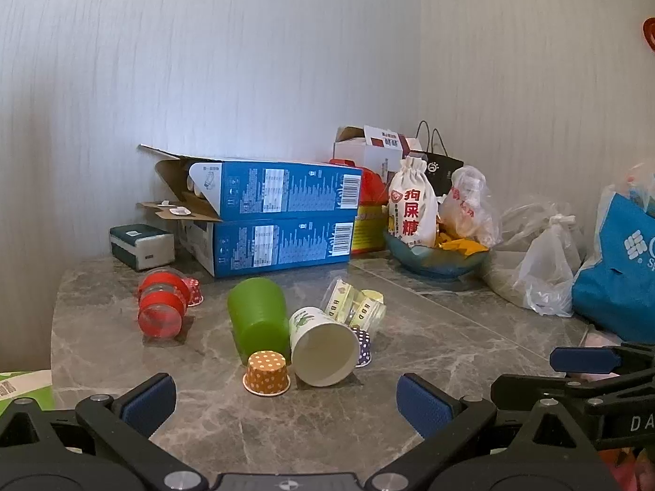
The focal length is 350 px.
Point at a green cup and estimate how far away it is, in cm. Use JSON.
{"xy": [258, 317], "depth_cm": 37.6}
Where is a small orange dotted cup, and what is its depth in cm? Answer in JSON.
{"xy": [266, 373], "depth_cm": 33.3}
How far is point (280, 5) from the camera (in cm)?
67.6
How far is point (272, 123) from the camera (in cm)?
81.6
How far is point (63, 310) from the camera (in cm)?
46.4
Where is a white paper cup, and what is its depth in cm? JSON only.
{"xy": [323, 346], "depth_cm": 34.2}
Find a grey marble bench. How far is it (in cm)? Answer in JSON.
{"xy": [449, 339], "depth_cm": 45.9}
